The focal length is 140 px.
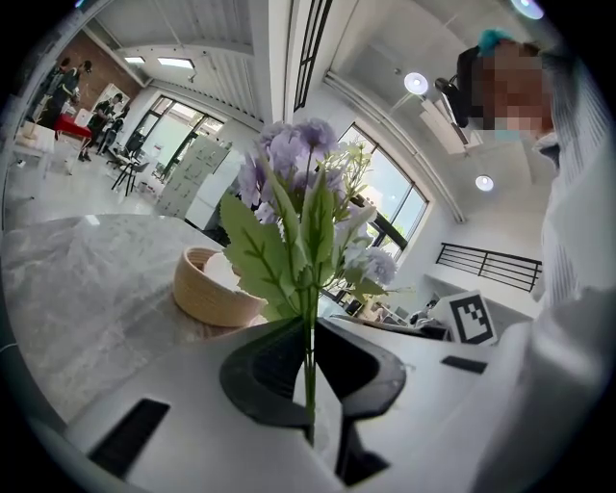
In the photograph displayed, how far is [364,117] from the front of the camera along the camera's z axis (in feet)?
10.142

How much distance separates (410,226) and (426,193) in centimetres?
126.5

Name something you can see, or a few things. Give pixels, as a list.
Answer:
- green stems (308, 367)

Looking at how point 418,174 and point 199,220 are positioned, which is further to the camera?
point 418,174

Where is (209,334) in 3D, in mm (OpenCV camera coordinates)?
(-173, 158, 208)

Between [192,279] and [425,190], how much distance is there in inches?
220.75

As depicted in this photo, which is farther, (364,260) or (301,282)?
(364,260)

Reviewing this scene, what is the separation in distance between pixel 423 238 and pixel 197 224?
19.663ft

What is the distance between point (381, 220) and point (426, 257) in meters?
2.135

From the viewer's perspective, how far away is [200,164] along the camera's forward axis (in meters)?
2.316

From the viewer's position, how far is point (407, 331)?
0.117 m

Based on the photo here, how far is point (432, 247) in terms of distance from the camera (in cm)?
398.3

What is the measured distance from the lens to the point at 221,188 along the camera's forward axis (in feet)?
8.028

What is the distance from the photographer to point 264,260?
10.5cm

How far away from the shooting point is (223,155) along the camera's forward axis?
2.373 metres

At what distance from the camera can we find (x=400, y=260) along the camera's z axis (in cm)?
393.3

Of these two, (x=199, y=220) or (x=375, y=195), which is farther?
(x=375, y=195)

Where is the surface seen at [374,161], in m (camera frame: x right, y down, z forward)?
(1.936, -2.410, 3.584)
